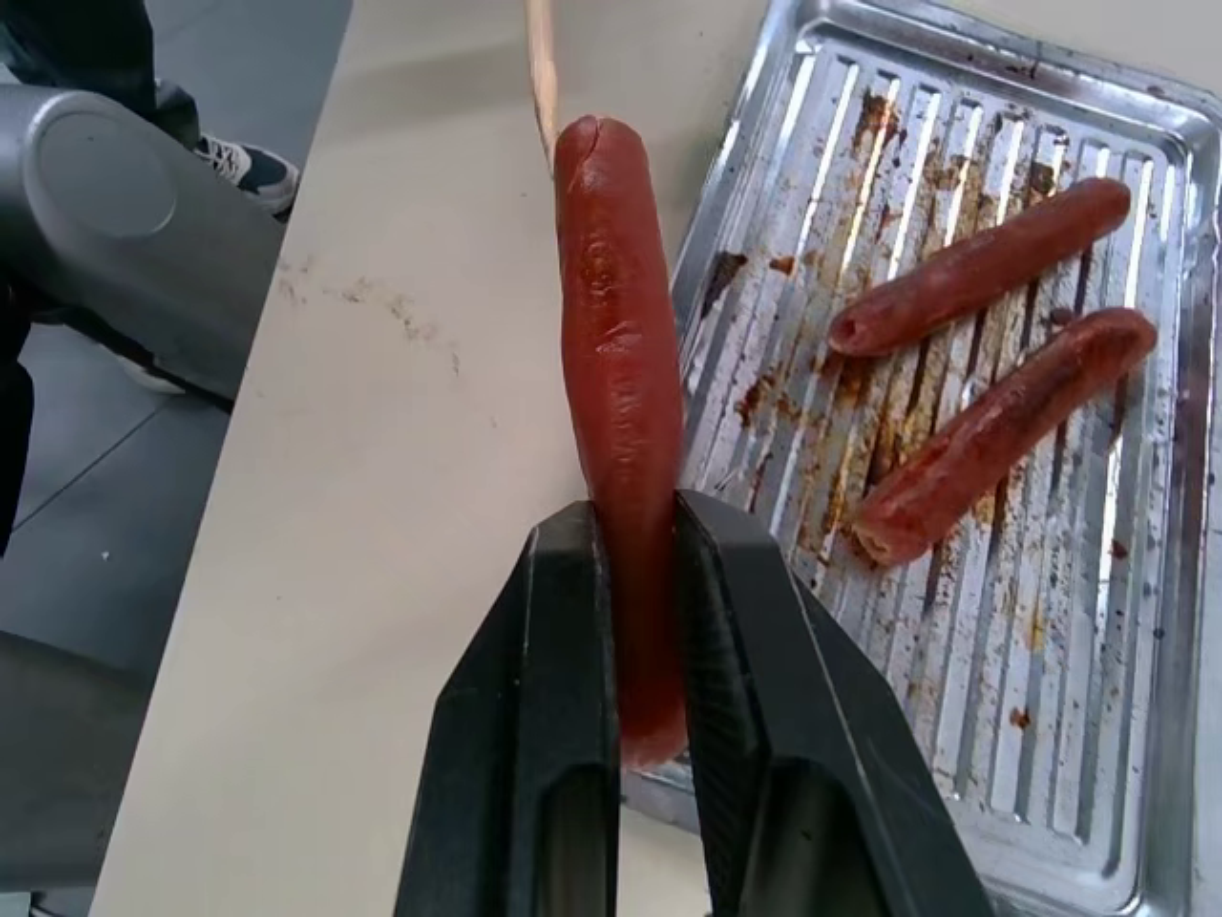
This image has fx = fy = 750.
Judging from the image, the reddish-brown sausage at x=617, y=335 is about 0.085 meters long.
The estimated width of the reddish-brown sausage at x=617, y=335 is 0.013 meters.
The Euclidean distance from the tray at x=898, y=125 to the reddish-brown sausage at x=617, y=335 measures 0.167 meters.
The image puts the reddish-brown sausage at x=617, y=335 at a depth of 0.094 meters.
Looking through the camera, the tray is about 0.214 meters away.
